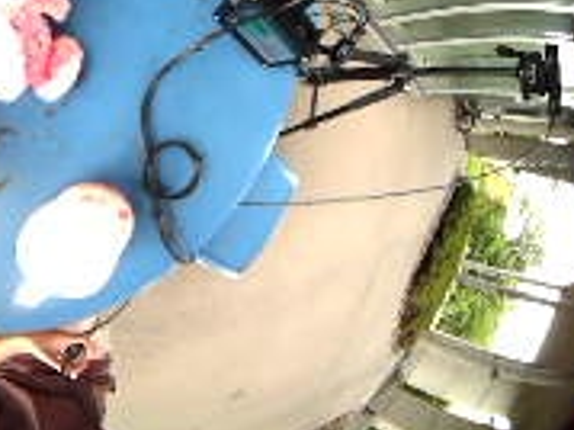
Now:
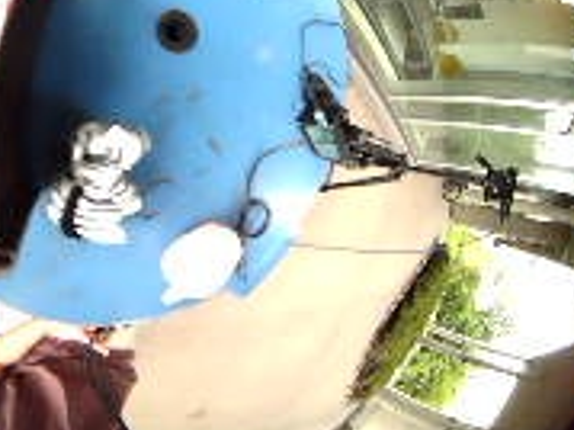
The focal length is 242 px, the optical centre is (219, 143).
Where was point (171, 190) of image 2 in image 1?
[20, 144]
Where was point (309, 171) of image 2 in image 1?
[258, 90]
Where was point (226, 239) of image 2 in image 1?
[115, 206]
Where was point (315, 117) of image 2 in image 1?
[239, 1]
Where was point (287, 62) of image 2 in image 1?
out of view
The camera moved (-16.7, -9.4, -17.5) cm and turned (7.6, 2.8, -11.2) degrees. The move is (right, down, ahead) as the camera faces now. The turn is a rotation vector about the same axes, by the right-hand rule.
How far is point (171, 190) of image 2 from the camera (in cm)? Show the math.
Match in image 1: (20, 144)
Lens distortion: too large to triangulate
Depth by eye ≈ 39.7 cm
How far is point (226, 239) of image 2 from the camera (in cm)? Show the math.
Match in image 1: (115, 206)
Lens distortion: too large to triangulate
Depth by eye ≈ 43.3 cm
